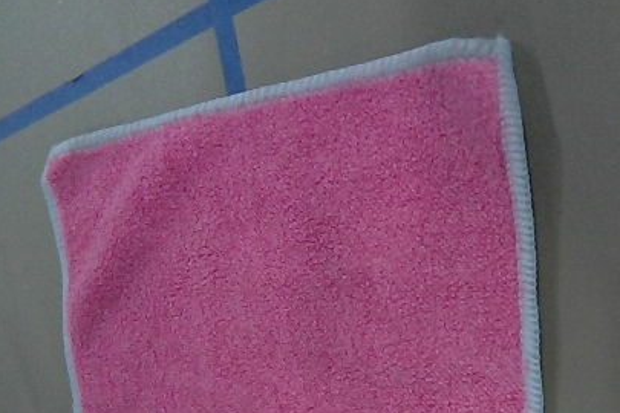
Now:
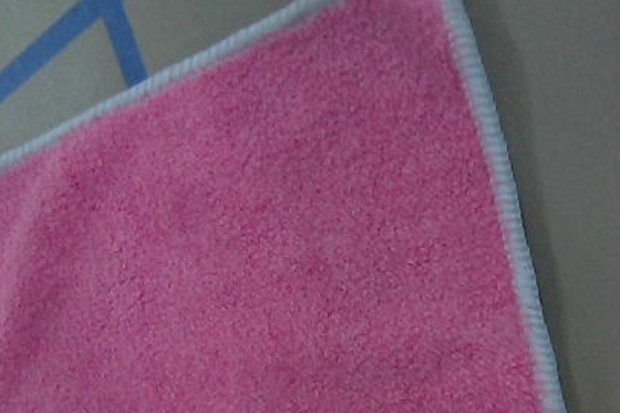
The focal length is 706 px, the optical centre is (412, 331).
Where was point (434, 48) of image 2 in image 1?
[487, 130]
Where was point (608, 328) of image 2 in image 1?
[589, 382]
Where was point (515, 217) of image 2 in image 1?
[530, 281]
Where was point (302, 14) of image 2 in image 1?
[385, 69]
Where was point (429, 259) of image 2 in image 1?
[456, 296]
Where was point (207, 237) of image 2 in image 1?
[277, 237]
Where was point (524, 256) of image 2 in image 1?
[532, 312]
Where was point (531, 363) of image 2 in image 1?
[523, 399]
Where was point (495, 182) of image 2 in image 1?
[519, 248]
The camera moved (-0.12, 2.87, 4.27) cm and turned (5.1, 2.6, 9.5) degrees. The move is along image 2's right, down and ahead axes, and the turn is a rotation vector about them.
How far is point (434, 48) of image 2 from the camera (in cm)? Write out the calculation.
Match in image 1: (487, 130)
Lens distortion: small
Corrected for the turn = (487, 130) rotated by (-5.1, -2.6, -9.5) degrees = (425, 190)
Parallax in y = 190 − 48 = 142 px
Pixels from centre = 190 − 331 = -141 px
Depth = (focal length × move down − pixels from centre × move ahead) ÷ parallax = (706 × 2.87 − (-141) × 4.27) ÷ 142 = (2026.22 − (-602.07)) ÷ 142 = 2628.29 ÷ 142 = 18.5 cm
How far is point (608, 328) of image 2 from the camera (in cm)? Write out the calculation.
Match in image 1: (589, 382)
Lens distortion: small
Corrected for the turn = (589, 382) rotated by (-5.1, -2.6, -9.5) degrees = (568, 417)
Parallax in y = 417 − 328 = 89 px
Pixels from centre = 417 − 331 = 86 px
Depth = (focal length × move down − pixels from centre × move ahead) ÷ parallax = (706 × 2.87 − 86 × 4.27) ÷ 89 = (2026.22 − 367.22) ÷ 89 = 1659 ÷ 89 = 18.6 cm
